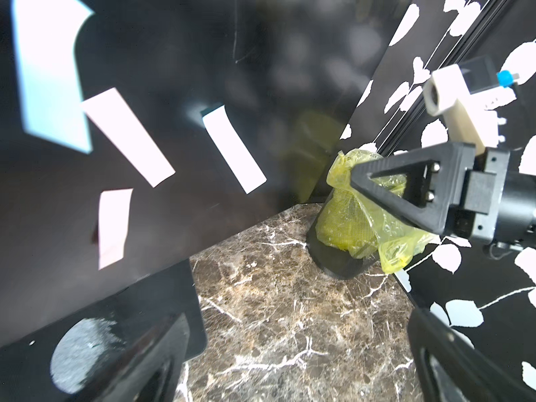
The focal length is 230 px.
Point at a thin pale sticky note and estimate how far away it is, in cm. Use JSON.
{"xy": [107, 109], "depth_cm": 13.6}
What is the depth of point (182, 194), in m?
0.221
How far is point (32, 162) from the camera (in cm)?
12.9
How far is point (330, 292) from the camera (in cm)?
58.4
